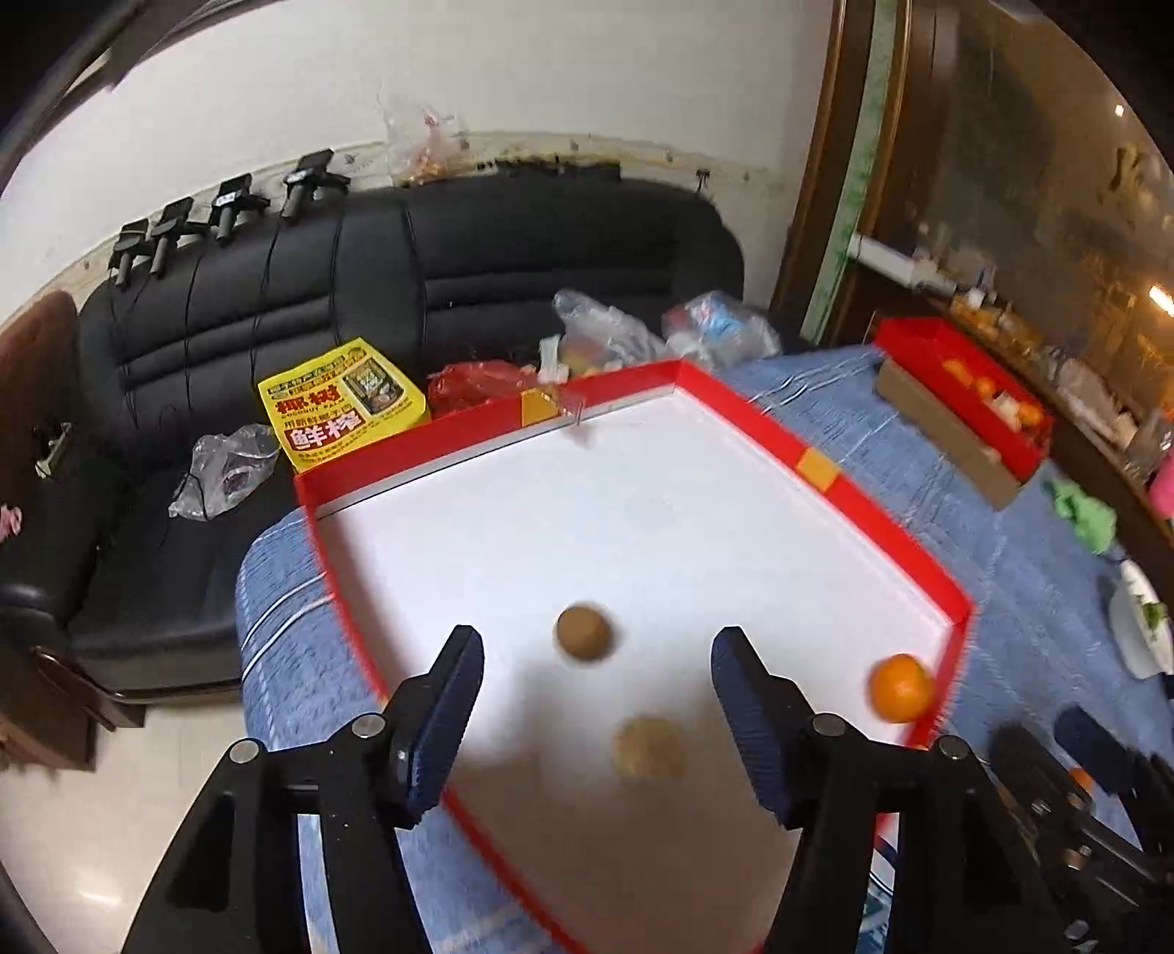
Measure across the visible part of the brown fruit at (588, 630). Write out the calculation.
Real span ≈ 2.0 cm
Edges: (566, 653), (604, 615)
Span in the image = √((604 - 566)² + (653 - 615)²) = 54 px
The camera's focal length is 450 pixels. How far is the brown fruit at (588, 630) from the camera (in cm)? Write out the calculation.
Distance from the camera = focal length · real span / span in the image = 450 · 2.0 / 54 = 16.7 cm
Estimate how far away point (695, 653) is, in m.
0.180
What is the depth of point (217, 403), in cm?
71.2
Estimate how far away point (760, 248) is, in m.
1.283
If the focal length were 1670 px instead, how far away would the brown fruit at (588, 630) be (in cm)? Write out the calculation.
Distance from the camera = focal length · real span / span in the image = 1670 · 2.0 / 54 = 61.9 cm
